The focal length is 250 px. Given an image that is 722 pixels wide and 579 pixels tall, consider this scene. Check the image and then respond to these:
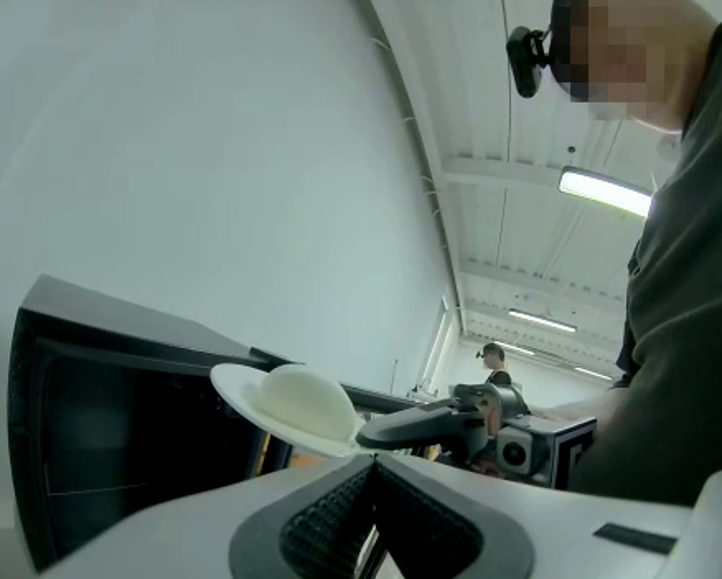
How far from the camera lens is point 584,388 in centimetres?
385.2

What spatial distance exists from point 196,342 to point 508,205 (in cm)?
289.8

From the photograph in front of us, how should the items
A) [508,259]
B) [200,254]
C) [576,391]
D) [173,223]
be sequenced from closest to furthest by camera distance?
1. [173,223]
2. [200,254]
3. [508,259]
4. [576,391]

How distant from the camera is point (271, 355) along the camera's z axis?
40.1 cm

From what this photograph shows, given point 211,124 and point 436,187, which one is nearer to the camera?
point 211,124

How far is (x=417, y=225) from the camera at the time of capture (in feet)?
7.741

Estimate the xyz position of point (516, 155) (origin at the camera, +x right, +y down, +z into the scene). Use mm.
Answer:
(1274, -1158, 1795)

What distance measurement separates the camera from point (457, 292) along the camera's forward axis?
445.0 centimetres

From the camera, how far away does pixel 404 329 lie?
8.341 feet

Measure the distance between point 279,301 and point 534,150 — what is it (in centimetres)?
217.6

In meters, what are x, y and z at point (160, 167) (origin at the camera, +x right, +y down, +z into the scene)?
(-0.529, -0.343, 0.546)

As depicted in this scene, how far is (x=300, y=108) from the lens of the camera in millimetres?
929

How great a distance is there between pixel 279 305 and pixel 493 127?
6.617 feet

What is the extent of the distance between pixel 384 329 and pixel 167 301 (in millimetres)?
1683

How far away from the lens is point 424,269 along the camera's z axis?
275.8 cm

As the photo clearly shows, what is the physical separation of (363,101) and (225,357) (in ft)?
4.986

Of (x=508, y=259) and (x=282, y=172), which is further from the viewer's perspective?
(x=508, y=259)

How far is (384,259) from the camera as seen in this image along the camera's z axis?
6.111 ft

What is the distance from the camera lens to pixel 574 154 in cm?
146.8

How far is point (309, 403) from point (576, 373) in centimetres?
620.6

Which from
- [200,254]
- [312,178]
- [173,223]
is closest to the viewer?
[173,223]

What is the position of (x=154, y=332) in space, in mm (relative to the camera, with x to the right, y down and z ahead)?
(-259, 45, 258)

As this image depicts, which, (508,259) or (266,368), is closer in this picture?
(266,368)
